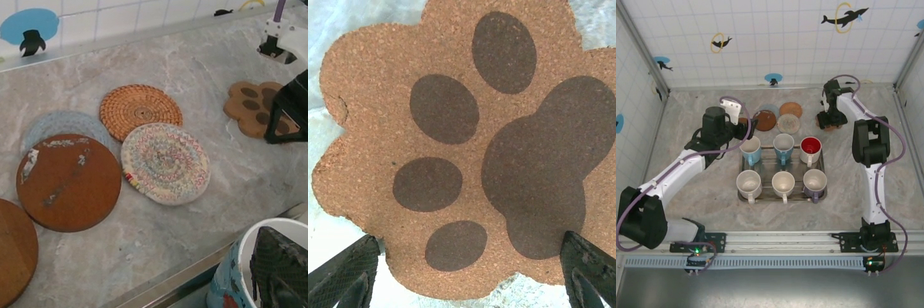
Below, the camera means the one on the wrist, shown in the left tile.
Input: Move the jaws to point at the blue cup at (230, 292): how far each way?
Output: 3.0 in right / 4.9 in down.
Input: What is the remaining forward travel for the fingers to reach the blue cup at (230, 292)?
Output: ~3.0 in.
